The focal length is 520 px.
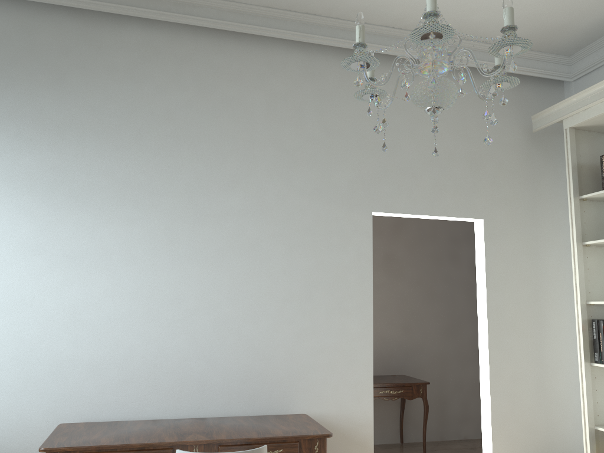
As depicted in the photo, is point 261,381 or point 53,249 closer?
point 53,249

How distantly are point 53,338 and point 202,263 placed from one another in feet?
3.16

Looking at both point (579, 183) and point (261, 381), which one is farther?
point (579, 183)

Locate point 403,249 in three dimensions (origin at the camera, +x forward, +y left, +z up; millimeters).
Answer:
(5522, -1068, -240)

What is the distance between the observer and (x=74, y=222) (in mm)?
3187

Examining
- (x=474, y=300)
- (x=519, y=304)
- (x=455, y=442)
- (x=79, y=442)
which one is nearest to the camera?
(x=79, y=442)

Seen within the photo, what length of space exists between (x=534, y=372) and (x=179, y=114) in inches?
124

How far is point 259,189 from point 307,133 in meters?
0.54

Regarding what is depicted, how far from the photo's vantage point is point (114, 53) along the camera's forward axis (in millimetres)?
3397

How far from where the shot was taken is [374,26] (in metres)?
3.76

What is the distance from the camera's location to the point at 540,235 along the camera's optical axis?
13.3 feet

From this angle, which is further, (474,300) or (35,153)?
(474,300)

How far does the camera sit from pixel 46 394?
3016 mm

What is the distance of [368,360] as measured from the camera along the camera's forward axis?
3.55 metres

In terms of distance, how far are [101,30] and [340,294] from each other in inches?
92.1

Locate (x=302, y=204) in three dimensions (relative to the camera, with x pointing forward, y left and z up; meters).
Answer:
(3.59, 0.00, 0.15)

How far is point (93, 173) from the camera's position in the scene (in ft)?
10.7

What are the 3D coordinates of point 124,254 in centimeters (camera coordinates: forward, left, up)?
(324, 110, -17)

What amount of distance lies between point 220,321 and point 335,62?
2.01 m

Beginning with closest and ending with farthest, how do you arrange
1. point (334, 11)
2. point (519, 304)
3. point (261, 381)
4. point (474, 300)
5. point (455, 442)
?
1. point (261, 381)
2. point (334, 11)
3. point (519, 304)
4. point (455, 442)
5. point (474, 300)

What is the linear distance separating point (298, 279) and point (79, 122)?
172 cm

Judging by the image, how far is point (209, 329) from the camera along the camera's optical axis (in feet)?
10.8

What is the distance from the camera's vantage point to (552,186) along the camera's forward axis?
13.6 feet
